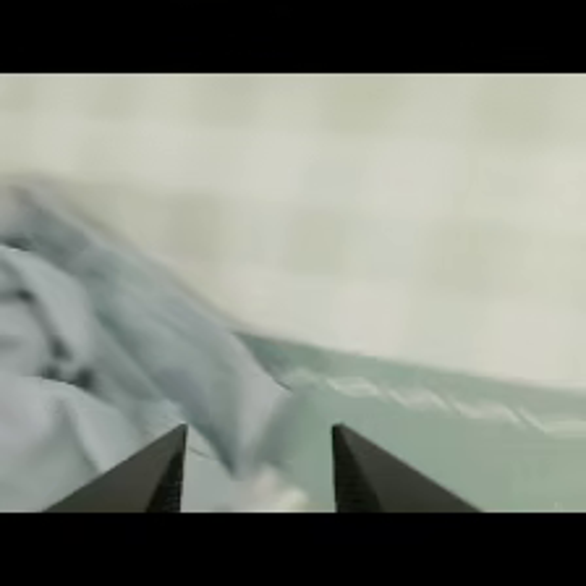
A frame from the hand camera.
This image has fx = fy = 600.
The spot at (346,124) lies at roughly 35 cm from the camera.
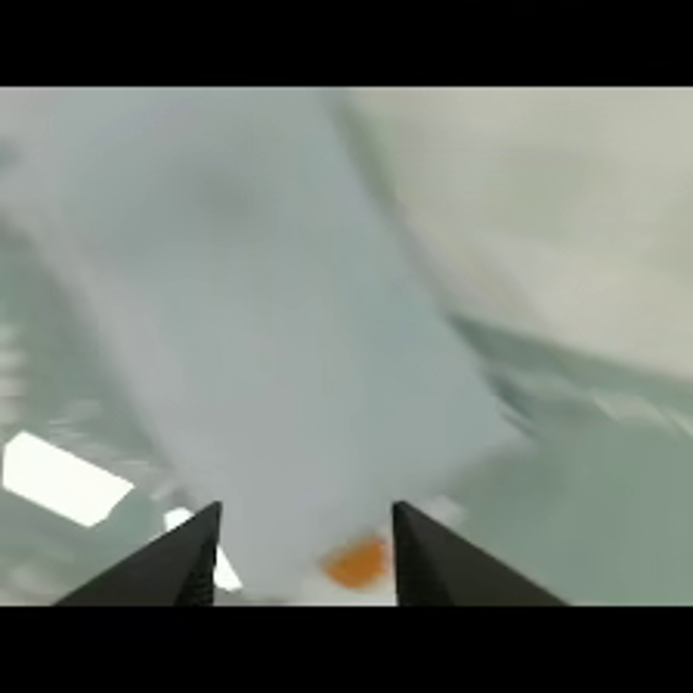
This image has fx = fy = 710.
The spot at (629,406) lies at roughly 31 cm from the camera.
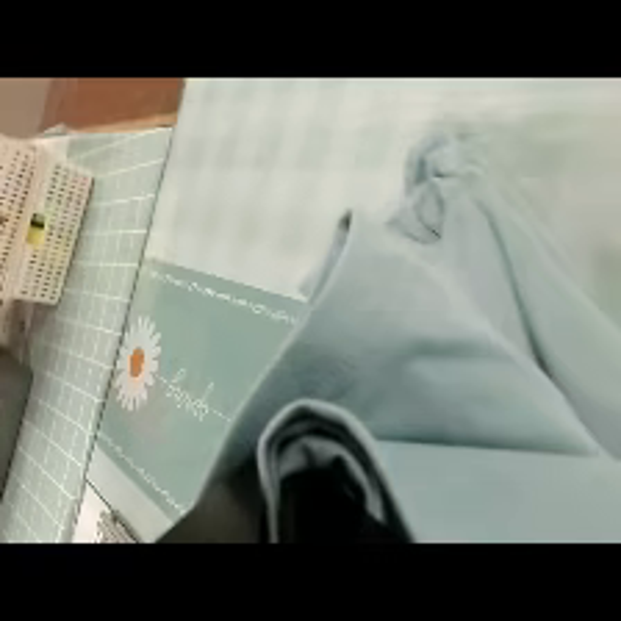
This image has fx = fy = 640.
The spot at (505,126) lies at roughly 45 cm from the camera.
